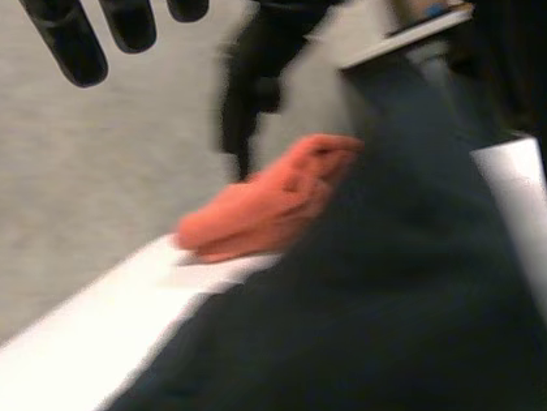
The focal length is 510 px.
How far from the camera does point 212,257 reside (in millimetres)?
607

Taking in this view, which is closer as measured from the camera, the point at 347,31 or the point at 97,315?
the point at 97,315

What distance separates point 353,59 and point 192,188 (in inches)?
35.83

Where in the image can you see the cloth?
(386,335)

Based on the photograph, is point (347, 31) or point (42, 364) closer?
point (42, 364)

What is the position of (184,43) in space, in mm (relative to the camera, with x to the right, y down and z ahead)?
(-190, -345, 1086)

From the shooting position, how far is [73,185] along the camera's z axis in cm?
80.8

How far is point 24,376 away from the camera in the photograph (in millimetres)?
526

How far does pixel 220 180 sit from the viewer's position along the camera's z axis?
1.094m

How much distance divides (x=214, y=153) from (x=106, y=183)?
0.958 ft

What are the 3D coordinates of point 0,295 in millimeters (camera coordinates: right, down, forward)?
(-364, 120, 688)

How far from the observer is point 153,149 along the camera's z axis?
3.139ft

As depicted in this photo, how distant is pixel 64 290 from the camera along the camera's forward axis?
76.3 centimetres

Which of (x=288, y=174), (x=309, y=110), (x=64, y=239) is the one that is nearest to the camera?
(x=288, y=174)

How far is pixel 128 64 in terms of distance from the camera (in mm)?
949

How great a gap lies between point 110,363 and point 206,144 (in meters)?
0.677

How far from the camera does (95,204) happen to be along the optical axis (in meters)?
0.834

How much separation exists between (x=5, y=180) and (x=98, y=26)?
1.138 feet
